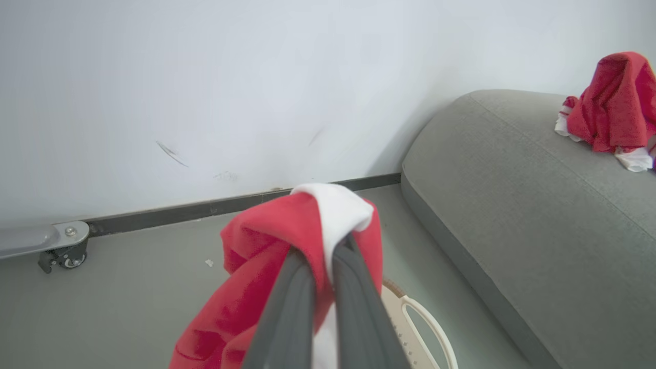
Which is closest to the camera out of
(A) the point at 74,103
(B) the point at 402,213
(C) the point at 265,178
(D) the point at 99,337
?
(A) the point at 74,103

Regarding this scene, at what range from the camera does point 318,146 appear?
1.728 feet

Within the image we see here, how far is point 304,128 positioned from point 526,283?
460 mm

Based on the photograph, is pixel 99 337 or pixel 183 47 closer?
pixel 183 47

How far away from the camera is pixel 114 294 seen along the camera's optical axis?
15.34 inches

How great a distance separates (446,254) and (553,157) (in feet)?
1.03

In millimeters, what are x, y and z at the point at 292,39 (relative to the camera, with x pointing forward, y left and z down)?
(353, 50, -199)

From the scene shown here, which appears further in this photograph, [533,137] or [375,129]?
[375,129]

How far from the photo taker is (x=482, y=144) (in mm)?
447

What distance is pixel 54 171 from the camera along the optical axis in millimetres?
342

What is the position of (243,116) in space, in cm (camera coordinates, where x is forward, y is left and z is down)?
(40.8, 13.8, -10.3)

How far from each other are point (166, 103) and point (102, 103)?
7.5cm

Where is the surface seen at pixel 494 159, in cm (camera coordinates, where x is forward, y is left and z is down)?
(42.8, -28.6, -3.5)

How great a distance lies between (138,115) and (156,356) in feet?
1.13

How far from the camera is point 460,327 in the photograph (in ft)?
1.59

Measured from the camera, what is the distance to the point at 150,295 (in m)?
0.40

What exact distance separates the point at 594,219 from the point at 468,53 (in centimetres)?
36.5

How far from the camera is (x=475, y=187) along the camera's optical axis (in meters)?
0.46

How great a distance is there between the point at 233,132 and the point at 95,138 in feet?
0.62

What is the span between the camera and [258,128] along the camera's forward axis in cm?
43.6

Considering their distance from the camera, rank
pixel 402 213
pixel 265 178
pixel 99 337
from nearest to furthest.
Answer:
1. pixel 99 337
2. pixel 265 178
3. pixel 402 213

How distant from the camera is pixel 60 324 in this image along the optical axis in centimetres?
34.2

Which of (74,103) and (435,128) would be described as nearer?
(74,103)
